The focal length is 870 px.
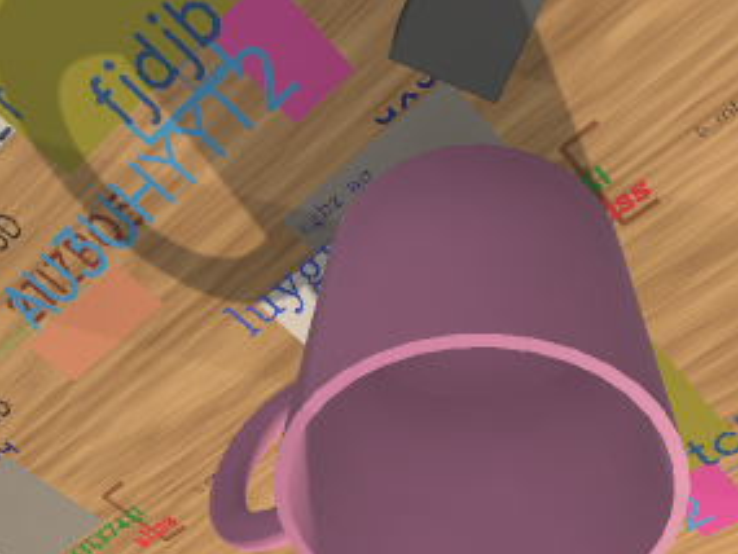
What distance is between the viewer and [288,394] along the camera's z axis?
25.3 centimetres

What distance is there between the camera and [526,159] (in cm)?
23.0

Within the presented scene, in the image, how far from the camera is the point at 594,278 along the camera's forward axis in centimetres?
18.8

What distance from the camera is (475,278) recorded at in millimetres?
175

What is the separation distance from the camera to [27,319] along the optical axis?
27.9 centimetres

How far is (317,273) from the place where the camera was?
26.0 centimetres

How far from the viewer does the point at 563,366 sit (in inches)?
10.42

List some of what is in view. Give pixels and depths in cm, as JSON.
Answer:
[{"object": "block", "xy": [469, 11], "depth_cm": 19.2}, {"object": "mug", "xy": [469, 433], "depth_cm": 26.0}]

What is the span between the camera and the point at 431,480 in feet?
0.79
